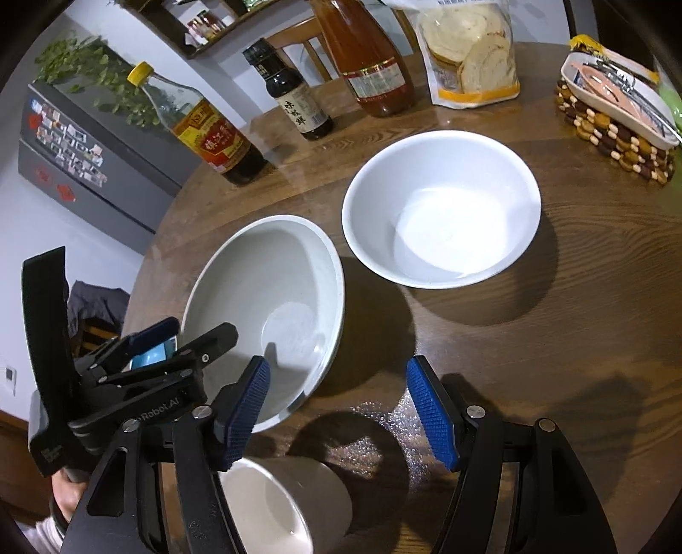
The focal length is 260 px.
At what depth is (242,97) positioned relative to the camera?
103.6 centimetres

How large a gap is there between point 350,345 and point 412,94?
28.2 cm

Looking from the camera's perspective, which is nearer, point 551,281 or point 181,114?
point 551,281

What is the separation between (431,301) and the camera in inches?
6.31

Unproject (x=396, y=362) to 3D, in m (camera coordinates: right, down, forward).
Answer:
(0.036, 0.044, 0.156)

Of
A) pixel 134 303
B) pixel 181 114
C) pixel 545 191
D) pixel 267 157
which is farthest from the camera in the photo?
pixel 134 303

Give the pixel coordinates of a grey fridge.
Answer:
(85,170)

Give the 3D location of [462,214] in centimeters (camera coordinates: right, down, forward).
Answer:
(8.6, -5.4, 16.4)

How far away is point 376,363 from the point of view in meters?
0.16

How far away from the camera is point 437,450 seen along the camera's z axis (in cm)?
7.4

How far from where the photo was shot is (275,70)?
210 mm

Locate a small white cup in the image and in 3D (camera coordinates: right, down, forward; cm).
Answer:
[273, 506], at (-4.9, 16.1, 14.4)

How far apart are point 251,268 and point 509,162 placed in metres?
0.20

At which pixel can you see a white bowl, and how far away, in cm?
(443, 209), 17.2 cm

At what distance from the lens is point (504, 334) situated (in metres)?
0.13

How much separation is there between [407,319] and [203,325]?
154mm

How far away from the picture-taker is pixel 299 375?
0.581 feet

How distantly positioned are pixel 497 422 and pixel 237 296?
19.5 centimetres

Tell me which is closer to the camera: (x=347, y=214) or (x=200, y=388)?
(x=200, y=388)

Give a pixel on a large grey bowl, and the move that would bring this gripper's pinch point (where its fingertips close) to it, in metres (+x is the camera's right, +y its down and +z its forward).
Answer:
(273,307), offset (-0.053, -0.024, 0.076)

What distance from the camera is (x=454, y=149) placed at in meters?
0.15
